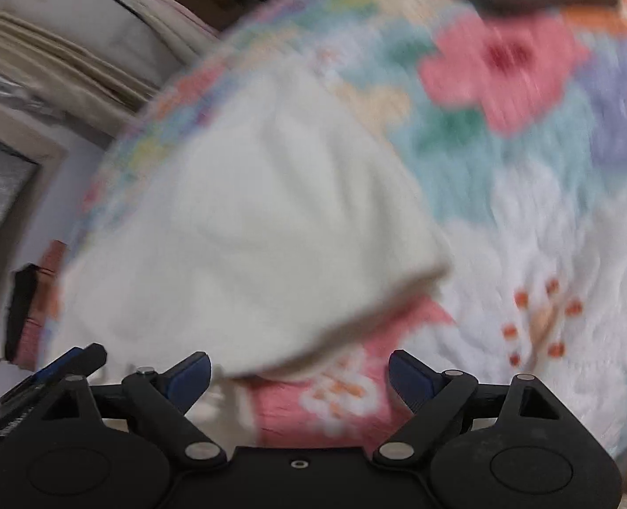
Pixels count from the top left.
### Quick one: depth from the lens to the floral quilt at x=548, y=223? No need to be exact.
144mm

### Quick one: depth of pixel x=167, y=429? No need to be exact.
59mm

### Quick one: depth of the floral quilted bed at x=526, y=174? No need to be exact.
160mm

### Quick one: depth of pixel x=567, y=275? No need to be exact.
127mm

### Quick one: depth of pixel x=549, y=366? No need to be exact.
116mm

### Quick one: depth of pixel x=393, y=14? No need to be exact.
315mm

